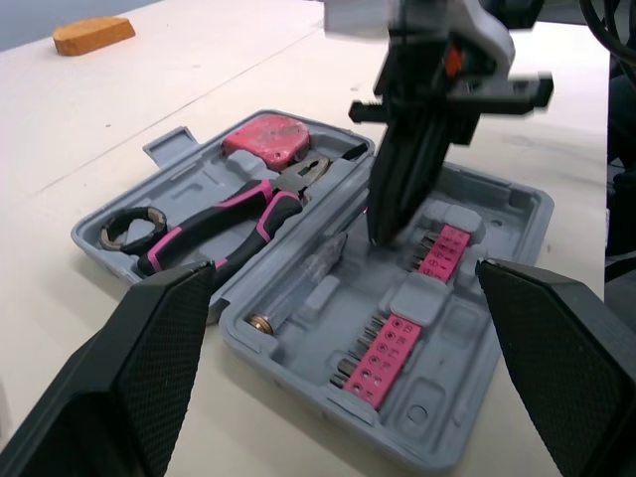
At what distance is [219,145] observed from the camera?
0.312 meters

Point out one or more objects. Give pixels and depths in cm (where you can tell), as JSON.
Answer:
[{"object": "pliers", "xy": [224, 213], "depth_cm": 24.8}, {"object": "pink tape measure", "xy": [265, 138], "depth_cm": 31.5}, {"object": "pink bit holders", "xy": [391, 355], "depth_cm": 16.9}, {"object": "tool case", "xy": [501, 213], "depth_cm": 25.2}, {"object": "black ring", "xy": [130, 228]}]

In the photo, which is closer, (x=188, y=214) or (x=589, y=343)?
(x=589, y=343)

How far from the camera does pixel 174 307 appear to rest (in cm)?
7.6

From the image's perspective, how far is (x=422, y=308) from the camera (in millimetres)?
187

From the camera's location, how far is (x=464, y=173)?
269mm

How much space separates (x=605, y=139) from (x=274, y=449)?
345mm

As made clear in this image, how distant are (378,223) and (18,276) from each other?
0.215 metres

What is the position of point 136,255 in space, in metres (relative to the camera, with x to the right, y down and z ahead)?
(-0.106, 0.010, 0.233)

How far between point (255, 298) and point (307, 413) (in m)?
0.060

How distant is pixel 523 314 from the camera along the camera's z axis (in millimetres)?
82

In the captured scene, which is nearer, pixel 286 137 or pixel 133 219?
pixel 133 219

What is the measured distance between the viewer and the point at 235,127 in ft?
1.090

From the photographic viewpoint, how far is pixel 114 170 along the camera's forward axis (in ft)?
1.044

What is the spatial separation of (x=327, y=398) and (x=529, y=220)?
17.1 centimetres

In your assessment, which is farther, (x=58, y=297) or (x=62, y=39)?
(x=62, y=39)

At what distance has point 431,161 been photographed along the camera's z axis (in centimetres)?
19.7

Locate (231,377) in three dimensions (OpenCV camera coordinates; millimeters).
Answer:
(-38, 63, 178)
